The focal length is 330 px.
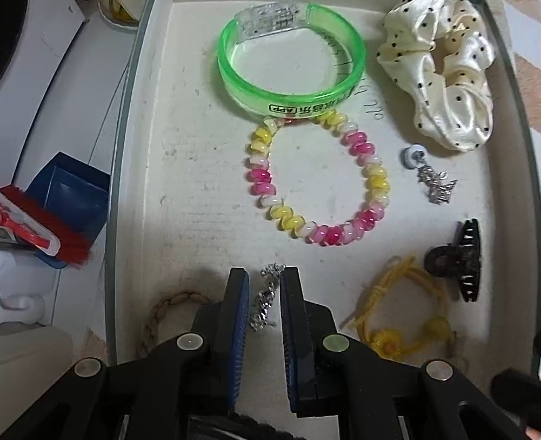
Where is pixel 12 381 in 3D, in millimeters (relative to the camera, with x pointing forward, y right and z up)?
(429, -476, -316)

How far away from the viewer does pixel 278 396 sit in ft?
0.488

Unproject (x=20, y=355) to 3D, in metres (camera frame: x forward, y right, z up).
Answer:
(0.475, -0.481, -0.277)

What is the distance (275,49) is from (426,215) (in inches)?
4.82

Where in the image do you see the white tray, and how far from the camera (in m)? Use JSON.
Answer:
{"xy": [175, 158], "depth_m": 0.161}

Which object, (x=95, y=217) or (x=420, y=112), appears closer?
(x=420, y=112)

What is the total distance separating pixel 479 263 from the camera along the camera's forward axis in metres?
0.147

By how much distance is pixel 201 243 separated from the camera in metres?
0.156

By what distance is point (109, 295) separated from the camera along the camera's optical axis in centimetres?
12.3

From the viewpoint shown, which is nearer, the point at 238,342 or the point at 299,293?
the point at 238,342

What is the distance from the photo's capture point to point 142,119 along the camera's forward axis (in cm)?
15.1

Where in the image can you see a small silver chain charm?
(267, 299)

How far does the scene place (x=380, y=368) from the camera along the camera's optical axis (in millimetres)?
71

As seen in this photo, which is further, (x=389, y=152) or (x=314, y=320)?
(x=389, y=152)

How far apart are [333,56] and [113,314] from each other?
0.564 ft

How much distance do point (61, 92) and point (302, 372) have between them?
969mm

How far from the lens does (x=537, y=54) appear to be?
0.629 ft

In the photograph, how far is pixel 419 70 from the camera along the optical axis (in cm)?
14.4

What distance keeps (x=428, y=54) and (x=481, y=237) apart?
10.5cm
